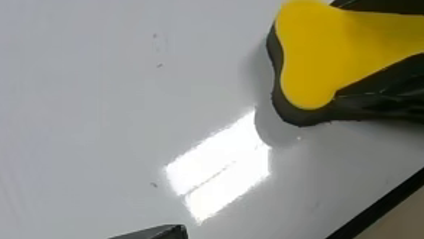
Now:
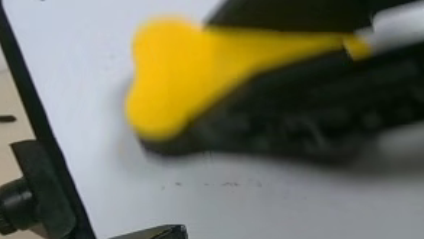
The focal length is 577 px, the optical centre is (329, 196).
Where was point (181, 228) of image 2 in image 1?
on the gripper
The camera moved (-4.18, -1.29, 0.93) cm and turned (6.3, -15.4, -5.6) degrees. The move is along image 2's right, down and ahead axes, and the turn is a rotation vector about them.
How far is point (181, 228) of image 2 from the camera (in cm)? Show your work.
Same point in image 1: it moves with the camera, so can't triangulate
Estimated depth ≈ 10.4 cm
